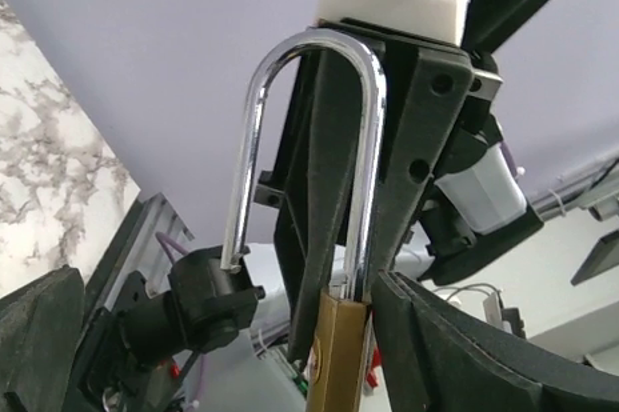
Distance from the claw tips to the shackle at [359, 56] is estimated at 8 cm.
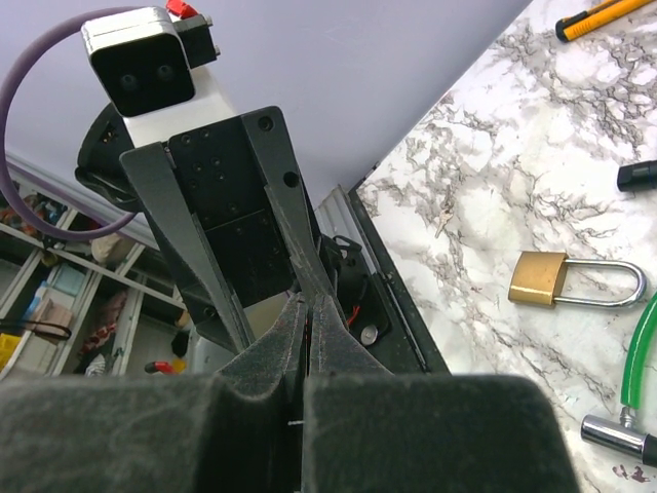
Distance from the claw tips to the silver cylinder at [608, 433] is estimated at 28 cm.
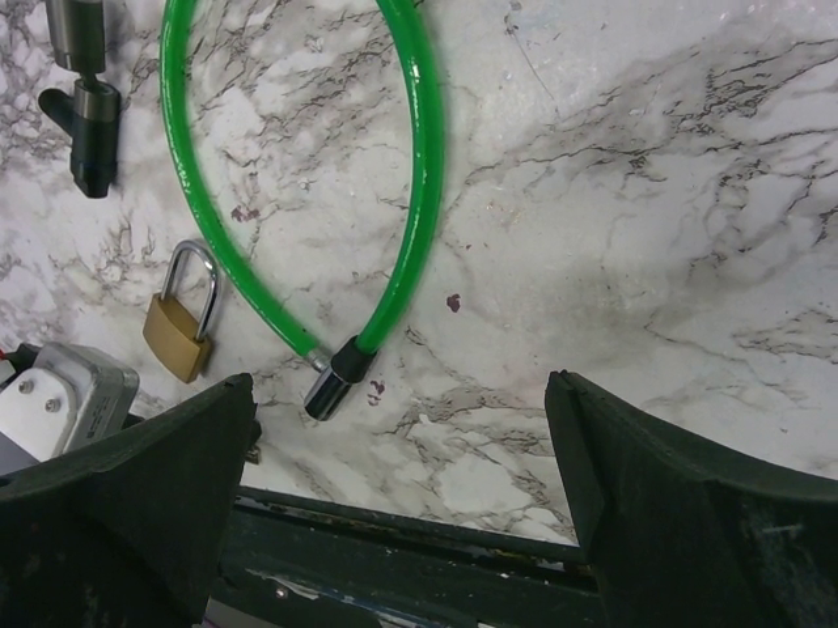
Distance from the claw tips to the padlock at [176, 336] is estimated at 28 cm.
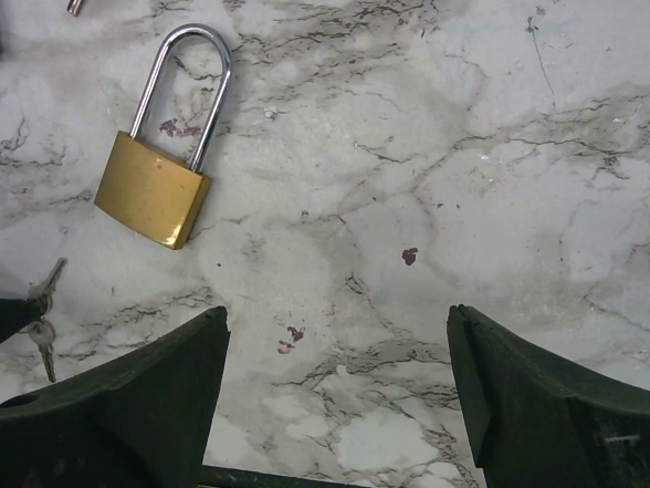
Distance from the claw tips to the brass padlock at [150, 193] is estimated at 15 cm.
